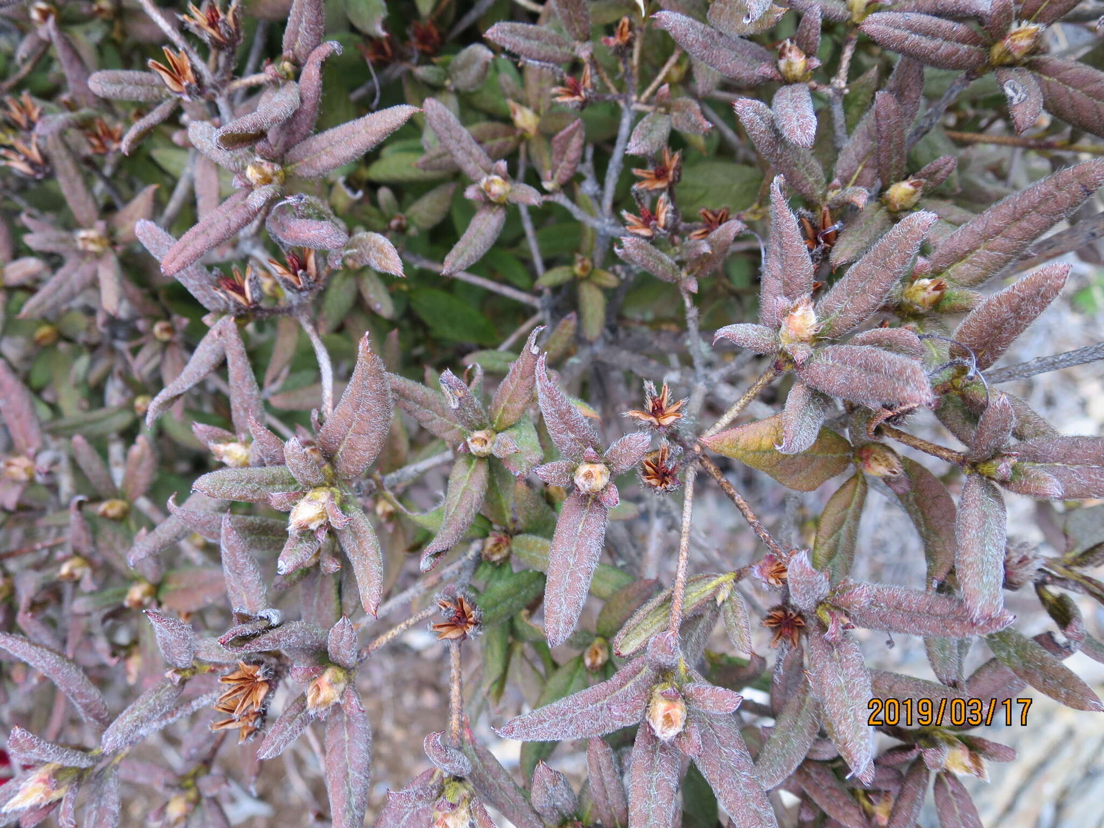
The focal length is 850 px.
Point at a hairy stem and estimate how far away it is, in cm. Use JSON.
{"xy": [743, 401], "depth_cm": 14.0}
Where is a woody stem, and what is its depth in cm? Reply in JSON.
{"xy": [682, 554], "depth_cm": 13.5}
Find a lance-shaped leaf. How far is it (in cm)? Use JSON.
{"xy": [912, 612], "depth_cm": 13.2}
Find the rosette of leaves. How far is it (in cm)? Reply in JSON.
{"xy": [580, 501], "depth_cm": 13.9}
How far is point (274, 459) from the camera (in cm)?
14.6
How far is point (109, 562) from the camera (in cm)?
19.4
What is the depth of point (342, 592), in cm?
15.8
